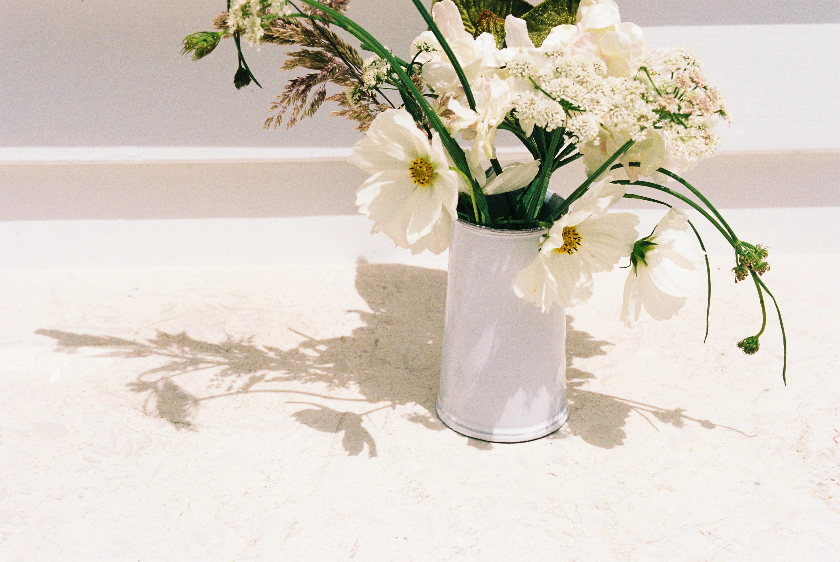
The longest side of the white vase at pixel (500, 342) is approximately 12.8 cm.
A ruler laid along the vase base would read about 7.8 cm.
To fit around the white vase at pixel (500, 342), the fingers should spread 7.4 cm.
